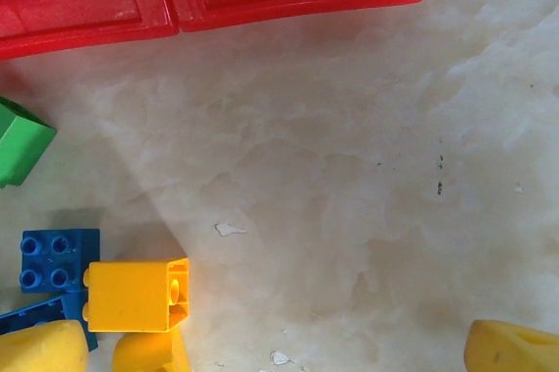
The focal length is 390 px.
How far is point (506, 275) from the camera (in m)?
0.194
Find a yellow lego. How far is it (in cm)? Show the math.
Pixel: (135, 297)
Edge pixels: (88, 295), (188, 295)
Span in pixels = 188 - 88 = 100 px
Real span: about 4.8 cm
Distance from the camera = focal length * real span / span in pixels = 390 * 4.8 / 100 = 18.7 cm
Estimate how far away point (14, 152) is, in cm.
20.1
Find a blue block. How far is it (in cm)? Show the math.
Pixel: (56, 254)
Edge pixels: (59, 230), (59, 292)
Span in pixels = 292 - 230 = 62 px
Real span: about 3.1 cm
Distance from the camera = focal length * real span / span in pixels = 390 * 3.1 / 62 = 19.5 cm
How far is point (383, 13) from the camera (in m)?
0.212
